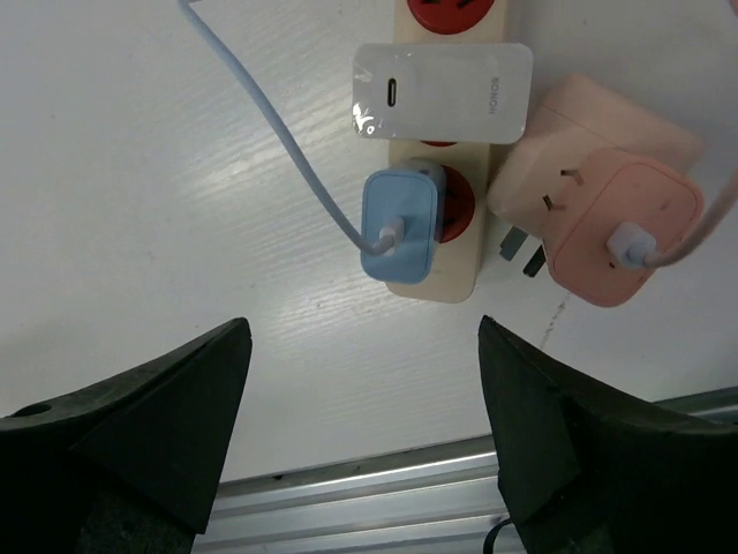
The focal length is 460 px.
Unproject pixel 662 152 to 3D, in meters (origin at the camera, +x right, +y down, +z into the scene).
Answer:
(0.099, -0.043, 0.157)

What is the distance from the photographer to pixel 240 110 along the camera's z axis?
9.87 inches

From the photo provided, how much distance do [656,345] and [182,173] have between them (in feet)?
0.93

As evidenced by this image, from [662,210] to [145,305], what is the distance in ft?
1.02

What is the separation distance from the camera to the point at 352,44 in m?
0.22

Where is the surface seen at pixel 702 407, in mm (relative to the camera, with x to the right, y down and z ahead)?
(171, 70, 237)

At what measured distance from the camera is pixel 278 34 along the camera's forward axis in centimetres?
23.2

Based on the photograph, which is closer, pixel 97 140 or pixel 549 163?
pixel 549 163

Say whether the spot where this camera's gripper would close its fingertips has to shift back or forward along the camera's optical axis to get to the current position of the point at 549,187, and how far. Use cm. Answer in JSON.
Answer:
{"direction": "forward", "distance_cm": 2.3}

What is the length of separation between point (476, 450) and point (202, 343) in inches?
8.53

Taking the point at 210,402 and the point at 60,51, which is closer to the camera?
the point at 210,402

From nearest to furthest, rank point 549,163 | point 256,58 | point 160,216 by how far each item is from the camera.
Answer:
point 549,163
point 256,58
point 160,216

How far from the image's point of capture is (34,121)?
29.0cm

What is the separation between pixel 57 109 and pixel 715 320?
0.40 m

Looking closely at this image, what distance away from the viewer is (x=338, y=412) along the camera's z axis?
30.2 cm

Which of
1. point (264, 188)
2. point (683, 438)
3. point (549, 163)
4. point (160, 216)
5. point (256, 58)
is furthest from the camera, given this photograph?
point (160, 216)

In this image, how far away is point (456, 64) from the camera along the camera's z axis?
5.37 inches

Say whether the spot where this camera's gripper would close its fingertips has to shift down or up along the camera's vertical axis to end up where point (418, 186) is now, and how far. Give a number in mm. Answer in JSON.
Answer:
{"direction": "up", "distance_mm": 50}

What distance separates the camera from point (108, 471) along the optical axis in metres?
0.07

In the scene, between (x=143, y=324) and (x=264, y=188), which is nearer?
(x=264, y=188)

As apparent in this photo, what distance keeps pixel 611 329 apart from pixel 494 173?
4.24 inches

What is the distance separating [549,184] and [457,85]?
5.8cm

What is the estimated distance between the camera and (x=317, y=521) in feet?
1.11

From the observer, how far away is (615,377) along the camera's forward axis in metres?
0.25

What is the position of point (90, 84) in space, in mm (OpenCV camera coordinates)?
(-173, -114, 270)

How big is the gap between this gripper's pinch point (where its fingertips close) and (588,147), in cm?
10.5

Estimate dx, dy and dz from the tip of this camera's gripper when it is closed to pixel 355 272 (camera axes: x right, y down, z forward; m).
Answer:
(-0.008, -0.020, 0.116)
